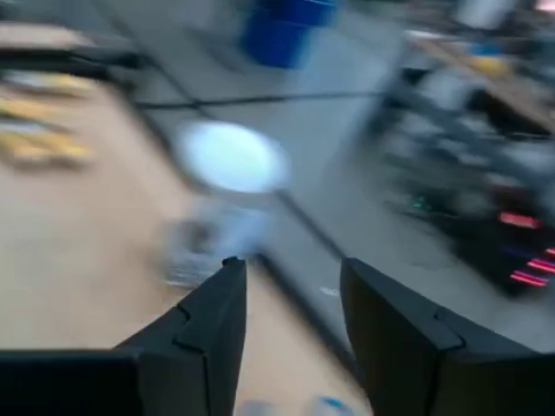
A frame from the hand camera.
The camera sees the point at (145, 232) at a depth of 0.444 m.
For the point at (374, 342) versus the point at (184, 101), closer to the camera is the point at (374, 342).
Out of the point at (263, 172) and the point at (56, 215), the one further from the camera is the point at (56, 215).
